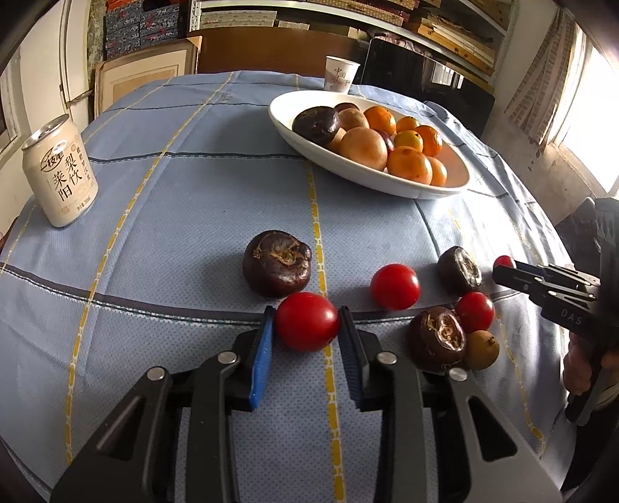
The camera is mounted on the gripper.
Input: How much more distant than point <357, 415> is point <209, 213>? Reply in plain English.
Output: I'd say 6.7cm.
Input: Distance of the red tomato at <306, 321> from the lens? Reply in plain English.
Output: Around 10.5cm.
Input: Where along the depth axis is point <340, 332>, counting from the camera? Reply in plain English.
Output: 10.9cm, roughly.
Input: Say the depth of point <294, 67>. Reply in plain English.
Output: Close to 95.9cm.
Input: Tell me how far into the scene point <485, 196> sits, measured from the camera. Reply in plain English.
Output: 28.7cm from the camera.
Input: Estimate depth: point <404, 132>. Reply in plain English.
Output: Estimated at 24.1cm.
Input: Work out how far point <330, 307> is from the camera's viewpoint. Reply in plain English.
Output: About 11.3cm.
